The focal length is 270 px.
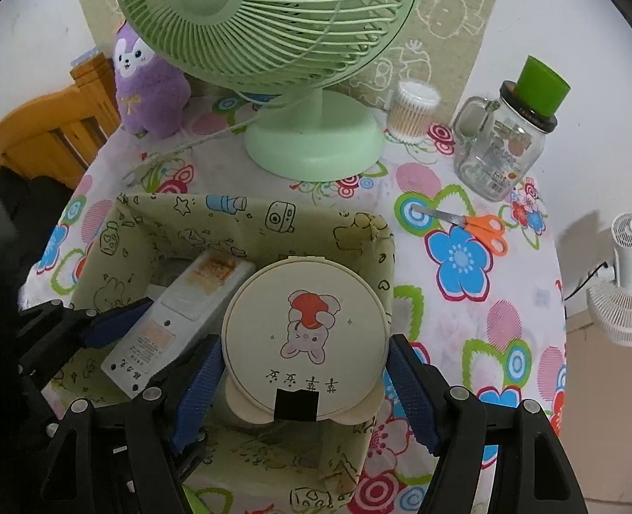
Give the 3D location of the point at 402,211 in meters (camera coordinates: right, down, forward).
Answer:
(0.091, -0.048, 0.272)

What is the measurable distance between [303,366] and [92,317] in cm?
12.1

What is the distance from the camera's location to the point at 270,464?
0.113 meters

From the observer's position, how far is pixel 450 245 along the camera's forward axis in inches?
10.15

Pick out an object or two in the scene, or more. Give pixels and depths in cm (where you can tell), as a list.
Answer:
- pale green fabric bin (237, 221): 16.0 cm
- purple plush toy (149, 86): 25.1 cm
- green table fan (289, 78): 16.3 cm
- round cream case (305, 333): 11.1 cm
- flowered tablecloth (461, 333): 21.9 cm
- glass mug-jar (504, 143)

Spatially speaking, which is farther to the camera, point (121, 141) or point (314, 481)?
point (121, 141)

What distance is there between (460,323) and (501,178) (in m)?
0.171

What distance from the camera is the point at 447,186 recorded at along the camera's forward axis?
293 millimetres

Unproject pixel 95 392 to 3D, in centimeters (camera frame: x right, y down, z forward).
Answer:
(-15.5, 9.4, 12.4)

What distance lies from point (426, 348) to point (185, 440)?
20.6cm

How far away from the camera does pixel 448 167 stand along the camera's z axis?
12.09 inches

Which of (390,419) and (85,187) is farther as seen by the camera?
(85,187)

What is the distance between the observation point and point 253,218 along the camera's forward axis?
156 mm

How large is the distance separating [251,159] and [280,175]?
4.7cm

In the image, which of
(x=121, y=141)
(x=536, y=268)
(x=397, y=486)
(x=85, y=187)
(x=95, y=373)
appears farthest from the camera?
(x=121, y=141)

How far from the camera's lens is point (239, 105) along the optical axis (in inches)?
13.77

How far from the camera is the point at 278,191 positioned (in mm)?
278

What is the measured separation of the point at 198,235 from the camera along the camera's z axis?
0.179 m
